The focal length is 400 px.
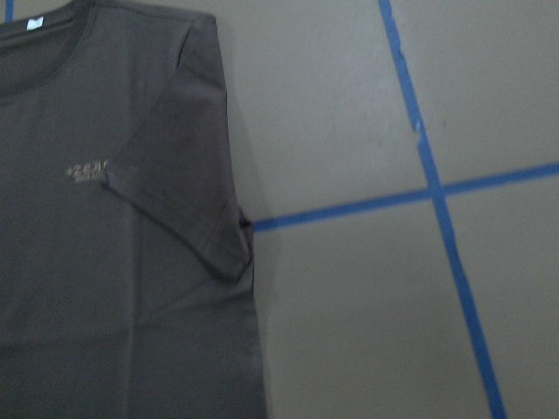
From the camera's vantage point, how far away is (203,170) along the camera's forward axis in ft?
1.188

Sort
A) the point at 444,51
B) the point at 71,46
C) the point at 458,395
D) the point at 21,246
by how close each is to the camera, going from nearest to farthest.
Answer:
1. the point at 458,395
2. the point at 444,51
3. the point at 21,246
4. the point at 71,46

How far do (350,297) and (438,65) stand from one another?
211mm

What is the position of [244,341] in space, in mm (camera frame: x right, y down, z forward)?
(-29, 106, 319)

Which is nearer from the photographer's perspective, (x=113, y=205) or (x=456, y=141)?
(x=456, y=141)

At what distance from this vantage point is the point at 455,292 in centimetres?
30.0

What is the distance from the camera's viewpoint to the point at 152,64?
0.400 m

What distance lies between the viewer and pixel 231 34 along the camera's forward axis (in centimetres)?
39.4

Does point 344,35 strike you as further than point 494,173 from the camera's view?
Yes

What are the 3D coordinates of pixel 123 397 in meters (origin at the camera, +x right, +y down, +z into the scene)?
(-0.126, 0.152, 0.324)

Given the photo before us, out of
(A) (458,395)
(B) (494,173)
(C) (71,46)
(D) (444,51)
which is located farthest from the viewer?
(C) (71,46)

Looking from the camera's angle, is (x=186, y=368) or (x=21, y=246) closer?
(x=186, y=368)

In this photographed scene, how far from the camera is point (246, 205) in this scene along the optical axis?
0.347 m

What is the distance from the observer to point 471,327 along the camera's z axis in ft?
0.959

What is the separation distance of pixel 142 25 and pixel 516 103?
0.358 m

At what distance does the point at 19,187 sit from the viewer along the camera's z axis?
393 mm

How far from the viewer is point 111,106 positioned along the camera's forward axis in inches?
15.62

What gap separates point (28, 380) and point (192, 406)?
15.0cm

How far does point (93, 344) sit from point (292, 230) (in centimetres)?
19.3

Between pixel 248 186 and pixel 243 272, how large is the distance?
75mm

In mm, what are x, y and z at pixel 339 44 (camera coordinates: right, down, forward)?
(54, -149, 369)

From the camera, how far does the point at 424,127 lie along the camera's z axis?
1.099 ft

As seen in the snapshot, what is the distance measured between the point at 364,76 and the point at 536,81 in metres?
0.138
